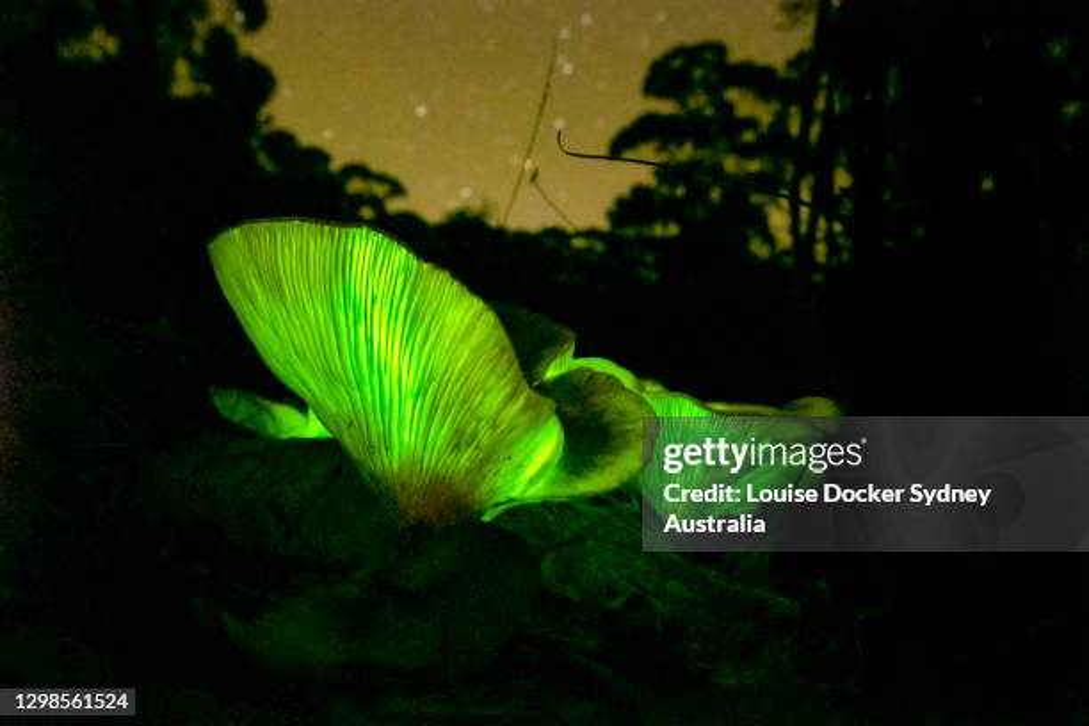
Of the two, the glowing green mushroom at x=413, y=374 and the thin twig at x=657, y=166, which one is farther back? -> Probably the thin twig.
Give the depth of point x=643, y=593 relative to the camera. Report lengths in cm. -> Approximately 37.5 centimetres.
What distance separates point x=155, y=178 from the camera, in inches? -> Point x=155, y=178 sits about 20.9 inches away.
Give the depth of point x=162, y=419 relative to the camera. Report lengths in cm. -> 42.7 centimetres, roughly.
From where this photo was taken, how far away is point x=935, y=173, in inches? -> 21.7 inches from the camera.
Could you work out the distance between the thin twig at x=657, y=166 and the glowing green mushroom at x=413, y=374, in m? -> It comes to 0.229 metres.
